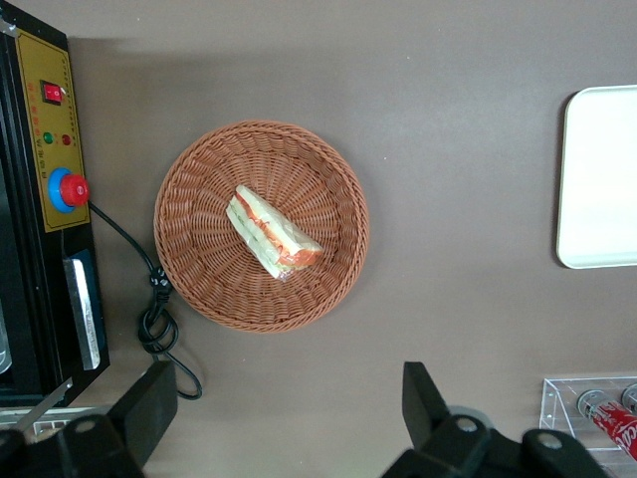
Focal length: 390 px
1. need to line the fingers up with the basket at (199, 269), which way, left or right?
left
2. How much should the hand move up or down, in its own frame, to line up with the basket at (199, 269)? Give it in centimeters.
down by 5.2
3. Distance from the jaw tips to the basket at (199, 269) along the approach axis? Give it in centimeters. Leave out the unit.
40.2
